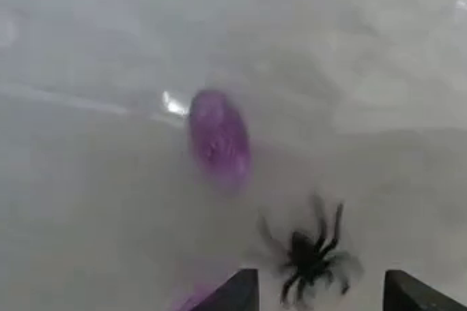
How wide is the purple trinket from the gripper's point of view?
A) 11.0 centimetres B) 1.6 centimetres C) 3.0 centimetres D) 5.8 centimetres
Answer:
B
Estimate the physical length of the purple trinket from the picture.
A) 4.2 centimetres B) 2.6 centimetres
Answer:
B
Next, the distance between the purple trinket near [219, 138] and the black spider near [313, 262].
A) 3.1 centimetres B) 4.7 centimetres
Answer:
B
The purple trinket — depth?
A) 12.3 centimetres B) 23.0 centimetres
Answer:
A
